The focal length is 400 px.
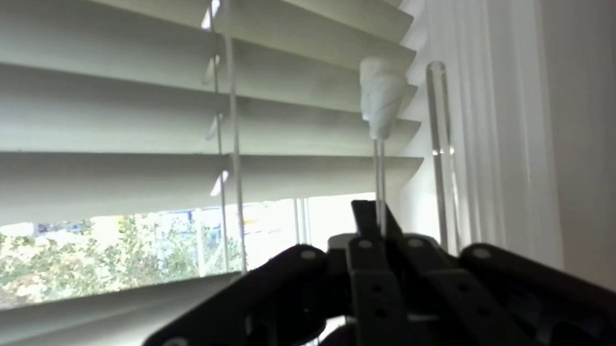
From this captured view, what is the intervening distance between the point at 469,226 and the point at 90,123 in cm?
18.5

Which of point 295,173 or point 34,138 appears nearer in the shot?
point 34,138

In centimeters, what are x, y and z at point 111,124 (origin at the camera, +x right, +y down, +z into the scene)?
(-5.6, -1.4, 11.4)

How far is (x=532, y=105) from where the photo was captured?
255 millimetres

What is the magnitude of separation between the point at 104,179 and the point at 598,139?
50.8cm

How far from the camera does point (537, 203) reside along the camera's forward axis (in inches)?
10.00

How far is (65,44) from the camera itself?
106mm

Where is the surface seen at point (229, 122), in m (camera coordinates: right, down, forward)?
(-0.028, -0.018, 0.141)

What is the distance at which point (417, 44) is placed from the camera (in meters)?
0.229

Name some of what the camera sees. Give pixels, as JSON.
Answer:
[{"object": "thin double pull cord", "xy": [379, 165]}, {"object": "clear wand", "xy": [441, 154]}, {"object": "white tassel", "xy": [381, 95]}]

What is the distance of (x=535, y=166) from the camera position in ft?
0.837

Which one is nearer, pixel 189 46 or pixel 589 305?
pixel 589 305

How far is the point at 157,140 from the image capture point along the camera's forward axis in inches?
4.86

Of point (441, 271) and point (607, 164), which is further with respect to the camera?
point (607, 164)

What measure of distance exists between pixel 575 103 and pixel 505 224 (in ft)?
0.868

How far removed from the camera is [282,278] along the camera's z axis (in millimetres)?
108

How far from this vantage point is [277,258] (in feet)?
0.387

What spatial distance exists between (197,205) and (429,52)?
0.515 feet
